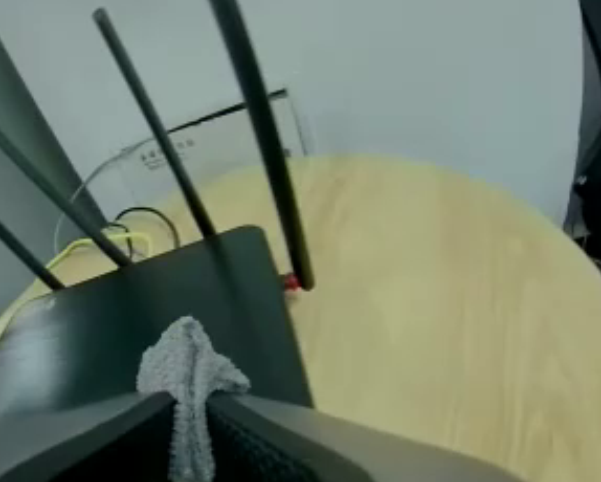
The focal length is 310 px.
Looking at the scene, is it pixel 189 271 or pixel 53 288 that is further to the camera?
pixel 53 288

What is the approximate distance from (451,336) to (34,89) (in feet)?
1.949

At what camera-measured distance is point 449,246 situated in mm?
221

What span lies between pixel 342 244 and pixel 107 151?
0.404 m

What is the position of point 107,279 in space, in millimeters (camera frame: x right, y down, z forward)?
(-142, 30, 204)

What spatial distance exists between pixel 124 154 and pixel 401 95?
414mm

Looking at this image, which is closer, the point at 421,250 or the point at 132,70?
the point at 132,70

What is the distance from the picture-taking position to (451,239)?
0.736 ft

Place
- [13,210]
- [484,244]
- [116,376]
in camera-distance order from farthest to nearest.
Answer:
[13,210], [484,244], [116,376]

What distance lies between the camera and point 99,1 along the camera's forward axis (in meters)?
0.298

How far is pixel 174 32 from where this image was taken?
34.3 cm

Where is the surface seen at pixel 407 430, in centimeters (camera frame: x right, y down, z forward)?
(5.1, 8.2, 13.3)

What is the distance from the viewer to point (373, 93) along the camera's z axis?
1.364 feet

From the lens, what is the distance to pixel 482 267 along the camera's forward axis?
19.9cm

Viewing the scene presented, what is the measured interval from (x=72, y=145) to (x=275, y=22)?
0.370 metres

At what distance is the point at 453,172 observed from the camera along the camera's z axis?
0.290m

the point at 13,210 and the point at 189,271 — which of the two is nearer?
the point at 189,271

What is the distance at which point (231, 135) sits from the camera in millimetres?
416

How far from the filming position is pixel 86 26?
31.3 centimetres

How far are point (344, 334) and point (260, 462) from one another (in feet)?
0.379

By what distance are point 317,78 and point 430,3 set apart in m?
0.175

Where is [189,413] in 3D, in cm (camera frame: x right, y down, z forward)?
(-3.4, 5.8, 9.2)

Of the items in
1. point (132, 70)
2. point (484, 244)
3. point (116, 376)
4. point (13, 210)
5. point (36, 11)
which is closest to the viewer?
point (116, 376)
